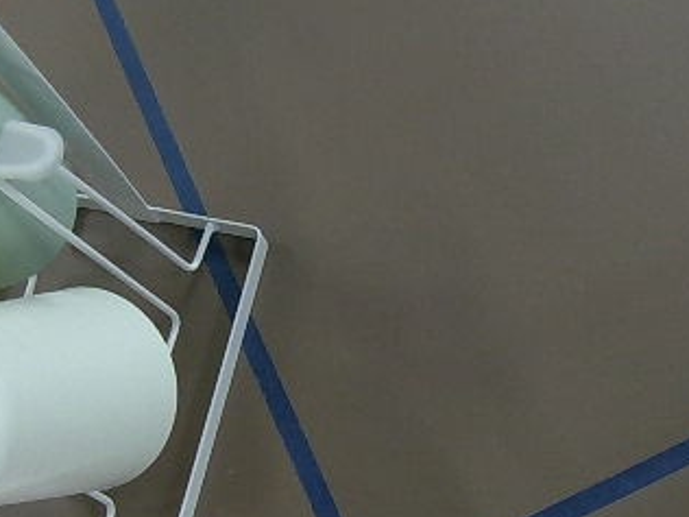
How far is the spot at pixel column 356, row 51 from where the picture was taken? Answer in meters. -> 0.514 m.
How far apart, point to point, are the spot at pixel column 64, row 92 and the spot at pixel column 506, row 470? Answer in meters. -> 0.293 m.
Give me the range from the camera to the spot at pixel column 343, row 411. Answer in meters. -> 0.447 m.
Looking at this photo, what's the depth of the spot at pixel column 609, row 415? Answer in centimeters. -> 42.7 cm.
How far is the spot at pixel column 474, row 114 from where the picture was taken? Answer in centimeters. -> 49.0 cm.
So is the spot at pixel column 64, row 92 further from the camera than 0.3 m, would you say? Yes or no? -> Yes.
